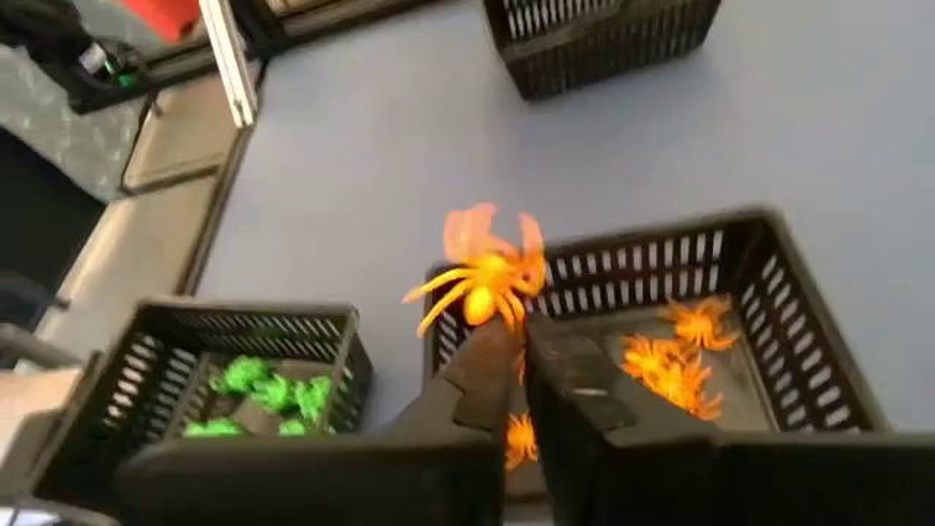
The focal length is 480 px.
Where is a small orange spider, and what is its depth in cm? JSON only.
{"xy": [520, 433], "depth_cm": 22.3}
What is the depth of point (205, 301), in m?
0.262
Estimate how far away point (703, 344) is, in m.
0.220
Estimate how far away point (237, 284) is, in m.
0.343
